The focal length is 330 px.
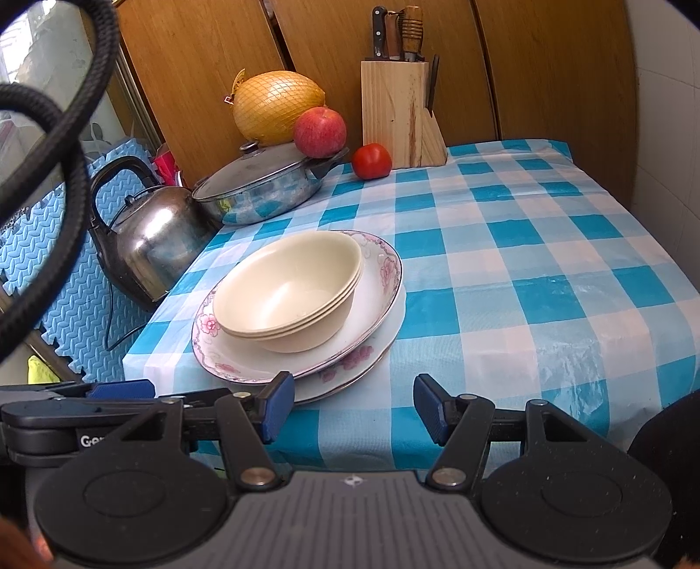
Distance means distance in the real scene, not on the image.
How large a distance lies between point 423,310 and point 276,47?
1.965ft

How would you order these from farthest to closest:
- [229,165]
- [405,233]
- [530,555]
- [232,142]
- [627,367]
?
[232,142] → [229,165] → [405,233] → [627,367] → [530,555]

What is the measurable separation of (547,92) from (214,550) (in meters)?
0.74

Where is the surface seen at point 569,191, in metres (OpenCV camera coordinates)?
(0.306, -0.159, 0.368)

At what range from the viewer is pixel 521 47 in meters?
0.41

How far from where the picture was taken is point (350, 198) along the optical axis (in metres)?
0.50

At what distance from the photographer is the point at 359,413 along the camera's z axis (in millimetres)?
231

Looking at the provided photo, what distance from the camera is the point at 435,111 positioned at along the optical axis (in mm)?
548

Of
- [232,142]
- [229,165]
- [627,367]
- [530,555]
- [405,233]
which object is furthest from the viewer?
[232,142]

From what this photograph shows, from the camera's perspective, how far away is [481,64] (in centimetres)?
46.1

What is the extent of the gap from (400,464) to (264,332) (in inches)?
5.21

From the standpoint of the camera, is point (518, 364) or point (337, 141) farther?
point (337, 141)

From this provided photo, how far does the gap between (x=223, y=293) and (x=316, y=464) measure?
15.1cm

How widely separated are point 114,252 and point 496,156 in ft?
2.28

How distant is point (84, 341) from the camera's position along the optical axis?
0.53 meters

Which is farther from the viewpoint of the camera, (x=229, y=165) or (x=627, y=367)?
(x=229, y=165)

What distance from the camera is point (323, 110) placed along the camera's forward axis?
0.43 meters

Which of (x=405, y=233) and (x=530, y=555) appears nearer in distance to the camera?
(x=530, y=555)

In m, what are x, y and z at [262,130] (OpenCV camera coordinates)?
(-0.158, -0.301, 0.493)

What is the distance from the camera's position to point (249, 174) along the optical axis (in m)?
0.46

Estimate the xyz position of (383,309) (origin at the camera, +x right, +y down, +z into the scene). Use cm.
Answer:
(2.0, 0.4, 22.0)

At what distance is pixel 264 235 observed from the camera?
478 mm
